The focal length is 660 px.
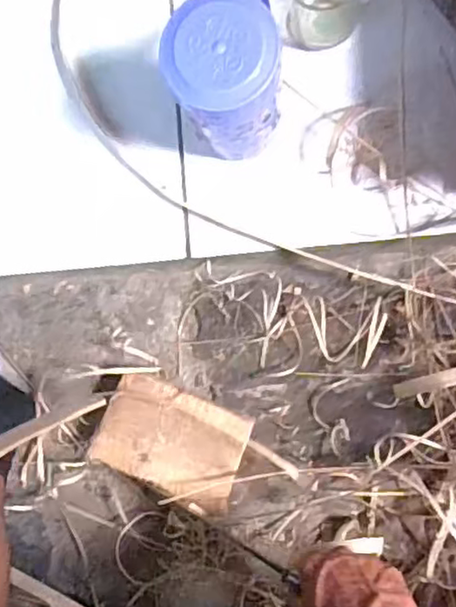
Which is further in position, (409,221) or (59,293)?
(59,293)

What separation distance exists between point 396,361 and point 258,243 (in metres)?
0.20

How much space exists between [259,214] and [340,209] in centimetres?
8.6

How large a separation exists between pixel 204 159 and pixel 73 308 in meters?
0.23

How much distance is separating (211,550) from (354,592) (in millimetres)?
276

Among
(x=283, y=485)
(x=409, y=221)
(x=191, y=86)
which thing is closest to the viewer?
(x=191, y=86)

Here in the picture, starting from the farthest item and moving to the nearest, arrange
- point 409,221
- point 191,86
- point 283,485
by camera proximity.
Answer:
point 283,485 → point 409,221 → point 191,86

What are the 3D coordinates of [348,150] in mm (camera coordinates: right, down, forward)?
(125, -156, 705)

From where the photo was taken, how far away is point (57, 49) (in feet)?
2.47

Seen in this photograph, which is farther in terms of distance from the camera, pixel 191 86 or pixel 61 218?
pixel 61 218

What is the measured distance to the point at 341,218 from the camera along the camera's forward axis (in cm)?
70.9

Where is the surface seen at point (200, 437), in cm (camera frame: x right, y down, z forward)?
(-3.0, 14.8, 70.7)

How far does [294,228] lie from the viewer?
715 mm

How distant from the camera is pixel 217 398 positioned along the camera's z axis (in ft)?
2.47

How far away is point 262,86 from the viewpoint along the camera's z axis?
1.897 feet

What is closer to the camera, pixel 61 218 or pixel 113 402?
pixel 113 402

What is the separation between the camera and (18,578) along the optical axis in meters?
0.74

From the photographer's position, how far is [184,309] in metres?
0.77

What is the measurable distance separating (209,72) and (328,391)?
35.6 cm

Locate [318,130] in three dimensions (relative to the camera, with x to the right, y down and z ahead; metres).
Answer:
(0.094, -0.177, 0.708)

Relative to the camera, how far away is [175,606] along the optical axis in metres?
0.73

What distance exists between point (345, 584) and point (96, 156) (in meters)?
0.56

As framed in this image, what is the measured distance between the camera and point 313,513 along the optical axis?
0.73m
